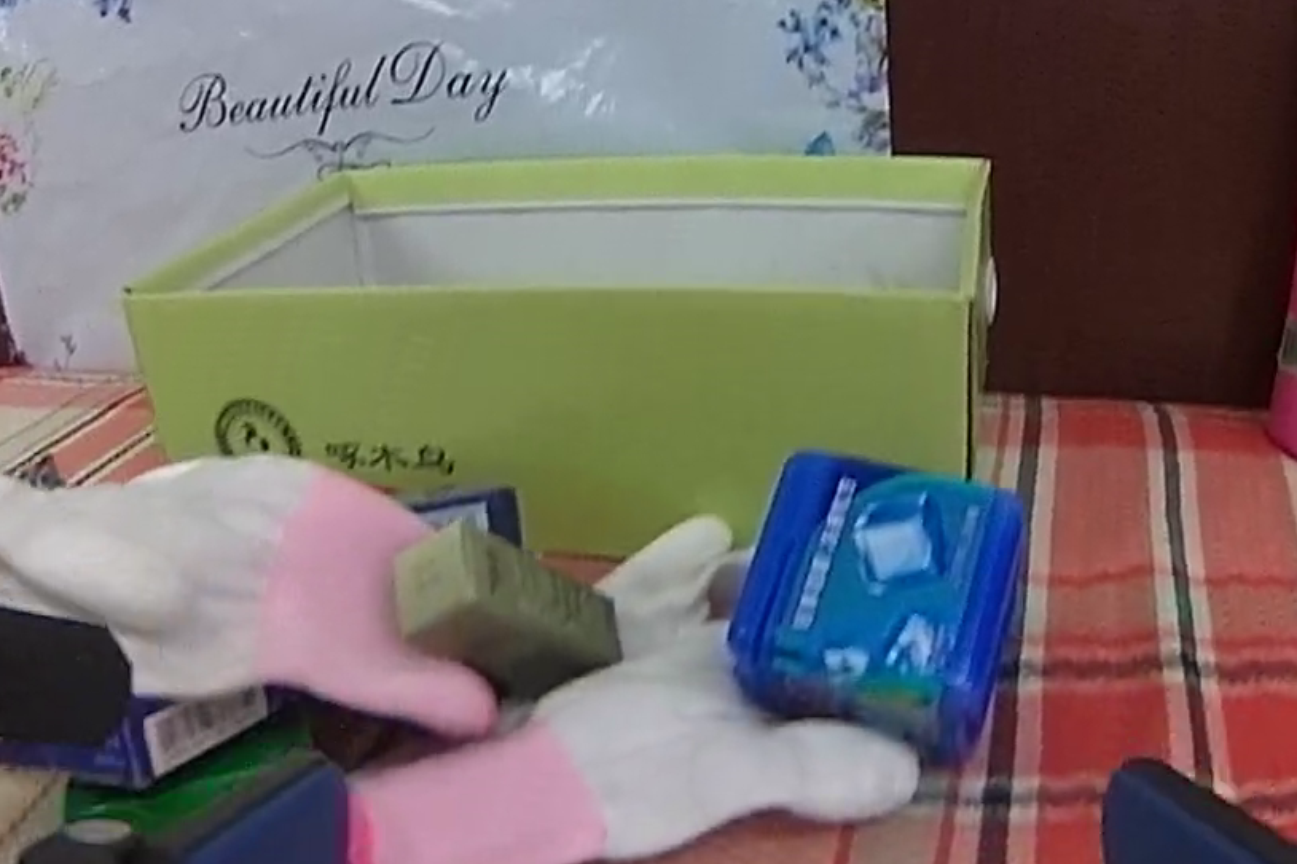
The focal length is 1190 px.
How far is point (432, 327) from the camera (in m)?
0.344
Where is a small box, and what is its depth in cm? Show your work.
Pixel: (880, 589)
Edges: (753, 559), (1007, 638)
Size in pixels = √((1007 − 753)² + (638 − 559)²) = 266 px
Actual size ≈ 6.0 cm
Distance from the camera = focal length × actual size / size in pixels = 1190 × 6.0 / 266 = 26.8 cm
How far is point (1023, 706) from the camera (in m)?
0.302
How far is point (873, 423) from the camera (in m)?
0.327
